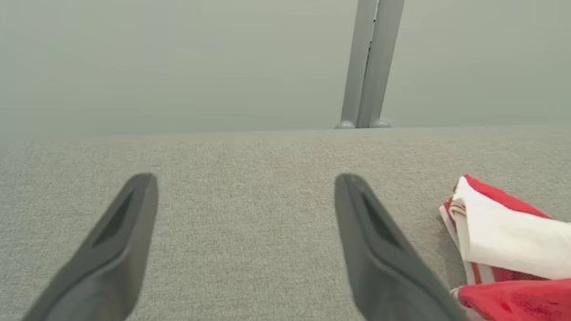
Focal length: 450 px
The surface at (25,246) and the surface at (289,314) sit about 17.7 cm from each other.
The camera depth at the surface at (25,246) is 27.4 cm.
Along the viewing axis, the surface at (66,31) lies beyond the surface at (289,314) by 37.9 cm.
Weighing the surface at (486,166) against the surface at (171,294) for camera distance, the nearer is the surface at (171,294).
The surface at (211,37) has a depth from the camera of 68.2 cm.
